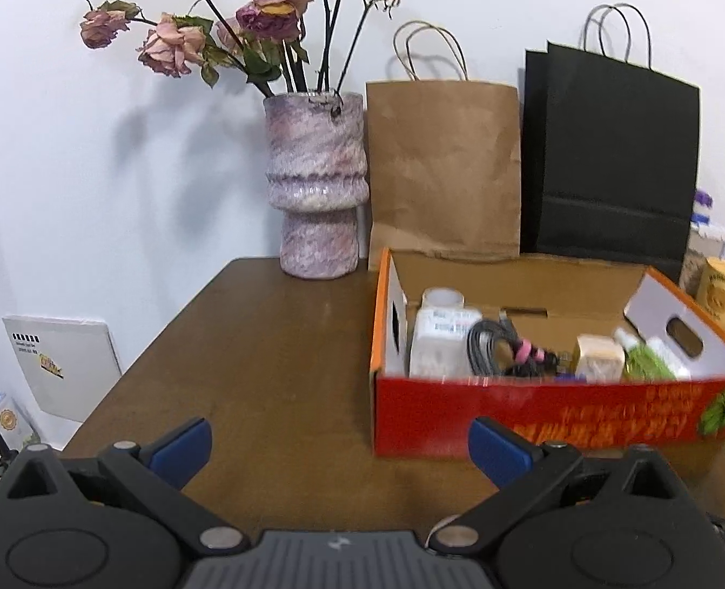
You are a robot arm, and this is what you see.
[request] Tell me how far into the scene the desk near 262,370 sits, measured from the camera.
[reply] 347 millimetres
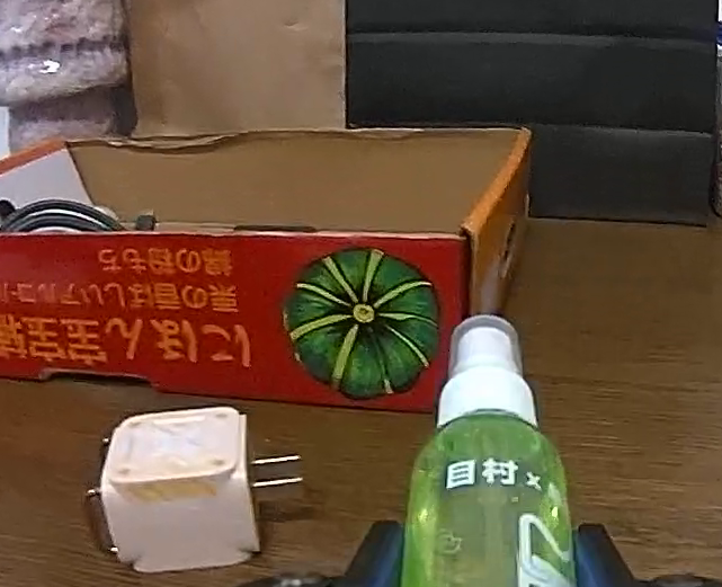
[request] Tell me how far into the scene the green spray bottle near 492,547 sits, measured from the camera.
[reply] 120 millimetres
